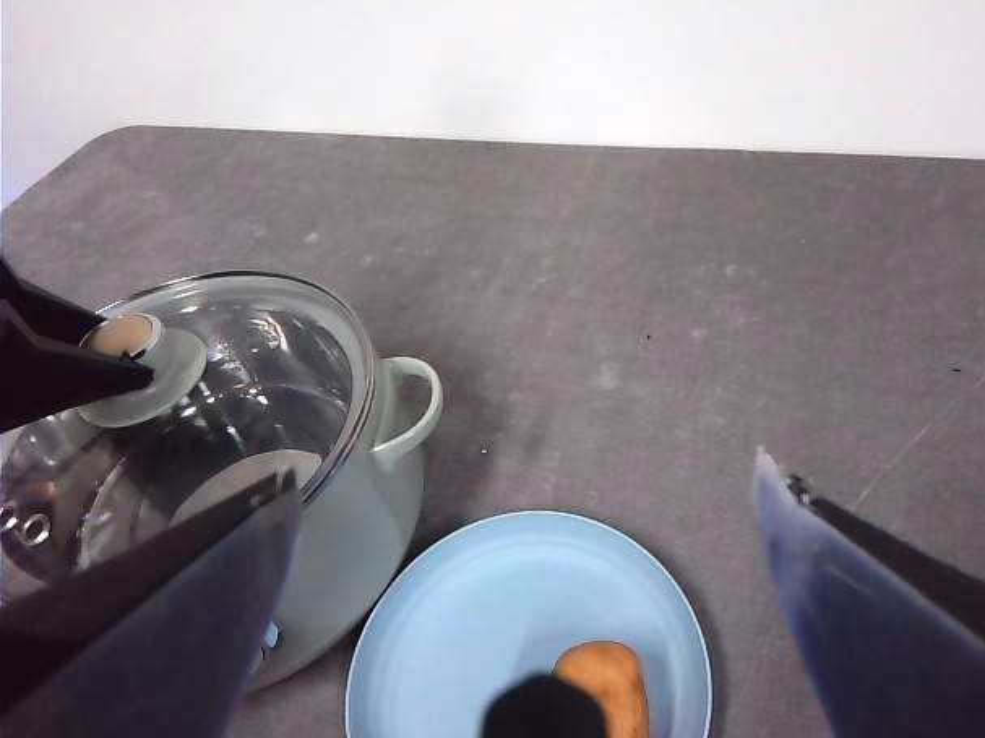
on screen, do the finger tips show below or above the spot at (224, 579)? above
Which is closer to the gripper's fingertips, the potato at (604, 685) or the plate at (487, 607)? the potato
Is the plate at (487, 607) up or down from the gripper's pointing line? down
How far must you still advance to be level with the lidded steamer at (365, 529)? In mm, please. ~234 mm
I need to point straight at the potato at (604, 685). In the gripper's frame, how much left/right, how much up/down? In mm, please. 36 mm to the right, 215 mm down
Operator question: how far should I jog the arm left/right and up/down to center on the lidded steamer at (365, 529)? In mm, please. 93 mm to the left, 174 mm down
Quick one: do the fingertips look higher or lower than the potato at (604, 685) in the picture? higher
